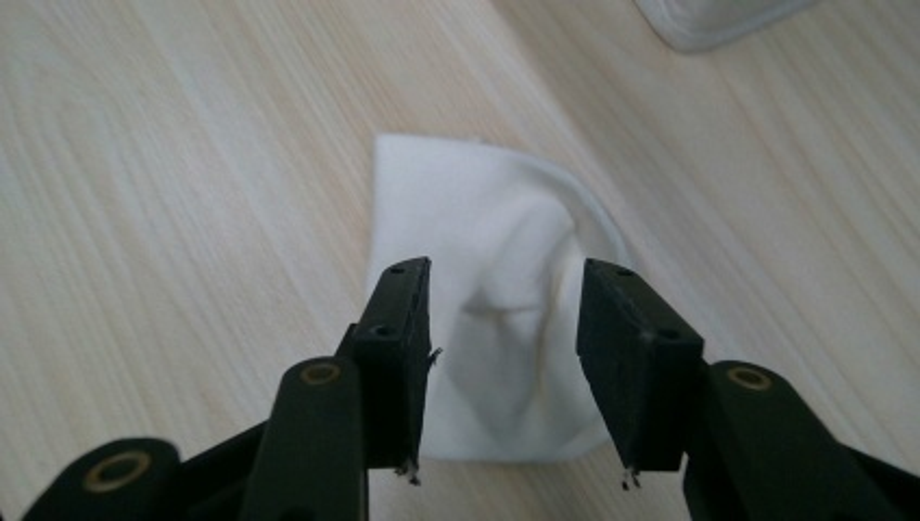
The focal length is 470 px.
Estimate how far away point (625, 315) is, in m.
0.08
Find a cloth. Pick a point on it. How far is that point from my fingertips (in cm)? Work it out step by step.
Where the fingertips would meet: pixel (496, 296), depth: about 11.2 cm
Cloth: pixel (480, 209), depth: about 13.6 cm
Forward = object depth - fingertip depth = 13.6 - 11.2 = 2.4 cm
Right of the fingertips: about -0.3 cm
Down from the fingertips: about -2.3 cm
Distance = sqrt(forward^2 + right^2 + down^2) = sqrt(2.4^2 + (-0.3)^2 + (-2.3)^2) = 3.3 cm
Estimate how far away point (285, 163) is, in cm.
14.5
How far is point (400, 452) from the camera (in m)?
0.08
